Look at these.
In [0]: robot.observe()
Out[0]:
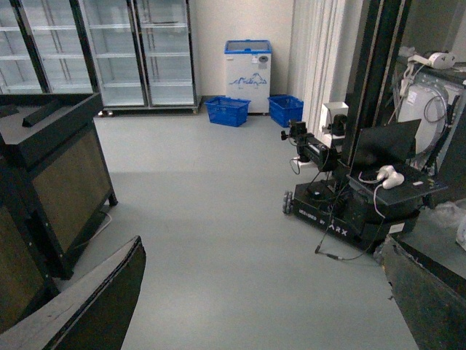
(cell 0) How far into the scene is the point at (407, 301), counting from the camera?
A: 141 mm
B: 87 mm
B
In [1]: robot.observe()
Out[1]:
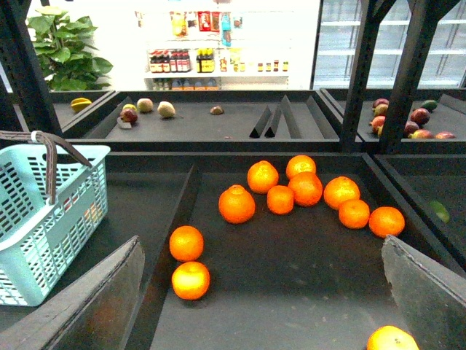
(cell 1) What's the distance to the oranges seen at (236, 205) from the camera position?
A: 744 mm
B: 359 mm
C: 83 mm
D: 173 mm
A
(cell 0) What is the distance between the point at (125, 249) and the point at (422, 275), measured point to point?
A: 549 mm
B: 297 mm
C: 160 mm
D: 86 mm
D
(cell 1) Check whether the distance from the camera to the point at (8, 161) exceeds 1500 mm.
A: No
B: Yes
A
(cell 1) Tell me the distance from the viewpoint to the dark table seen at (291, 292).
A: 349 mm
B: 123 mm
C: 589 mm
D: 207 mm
C
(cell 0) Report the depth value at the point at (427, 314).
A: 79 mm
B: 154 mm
A
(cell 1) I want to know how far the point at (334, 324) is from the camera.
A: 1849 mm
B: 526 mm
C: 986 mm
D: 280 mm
B
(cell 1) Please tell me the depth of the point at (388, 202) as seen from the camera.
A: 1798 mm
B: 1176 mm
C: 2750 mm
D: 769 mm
D
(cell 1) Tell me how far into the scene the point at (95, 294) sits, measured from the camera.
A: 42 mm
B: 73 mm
B
